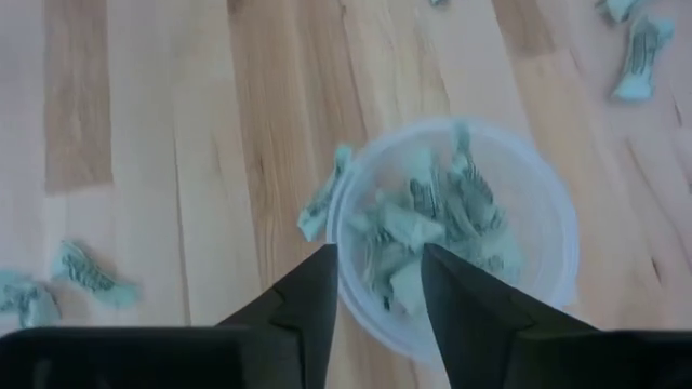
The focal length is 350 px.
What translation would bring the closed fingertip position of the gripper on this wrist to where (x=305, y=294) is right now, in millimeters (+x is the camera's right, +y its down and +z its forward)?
(-19, 1, -38)

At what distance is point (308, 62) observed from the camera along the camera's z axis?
0.230 metres

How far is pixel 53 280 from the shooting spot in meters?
0.214

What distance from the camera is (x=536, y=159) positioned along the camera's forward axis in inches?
6.01

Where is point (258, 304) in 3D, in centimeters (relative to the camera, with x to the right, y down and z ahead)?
(-1.7, 2.1, 6.7)

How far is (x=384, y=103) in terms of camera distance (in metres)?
0.220

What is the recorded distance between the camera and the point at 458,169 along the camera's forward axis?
0.158m

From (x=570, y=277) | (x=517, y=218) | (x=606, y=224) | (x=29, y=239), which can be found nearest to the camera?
(x=570, y=277)

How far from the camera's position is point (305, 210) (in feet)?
0.673

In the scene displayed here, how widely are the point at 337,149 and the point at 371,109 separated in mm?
40

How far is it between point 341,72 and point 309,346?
194 mm

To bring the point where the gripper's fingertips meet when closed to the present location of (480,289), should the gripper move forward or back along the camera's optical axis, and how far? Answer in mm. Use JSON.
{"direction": "back", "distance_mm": 35}

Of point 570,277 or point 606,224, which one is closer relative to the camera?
point 570,277

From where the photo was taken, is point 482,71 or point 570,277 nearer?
point 570,277

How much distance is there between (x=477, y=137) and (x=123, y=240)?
0.696 ft

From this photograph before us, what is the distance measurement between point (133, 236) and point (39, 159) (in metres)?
0.088

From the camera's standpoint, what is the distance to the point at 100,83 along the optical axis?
0.238 meters

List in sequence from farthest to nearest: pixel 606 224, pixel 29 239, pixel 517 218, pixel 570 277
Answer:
1. pixel 29 239
2. pixel 606 224
3. pixel 517 218
4. pixel 570 277

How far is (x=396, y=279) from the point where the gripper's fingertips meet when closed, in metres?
0.053

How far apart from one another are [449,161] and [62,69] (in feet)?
0.879

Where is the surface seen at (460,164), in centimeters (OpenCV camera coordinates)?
(5.1, -1.4, 15.9)

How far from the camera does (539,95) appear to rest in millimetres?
214

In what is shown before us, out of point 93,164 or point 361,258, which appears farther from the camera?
point 93,164

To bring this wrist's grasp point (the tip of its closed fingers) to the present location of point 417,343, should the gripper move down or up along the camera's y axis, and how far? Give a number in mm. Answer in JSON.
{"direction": "down", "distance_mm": 42}

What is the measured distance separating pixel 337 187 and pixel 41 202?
0.204m

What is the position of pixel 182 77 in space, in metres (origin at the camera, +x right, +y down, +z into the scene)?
(-0.111, -0.080, 0.234)

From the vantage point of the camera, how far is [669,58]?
0.213m
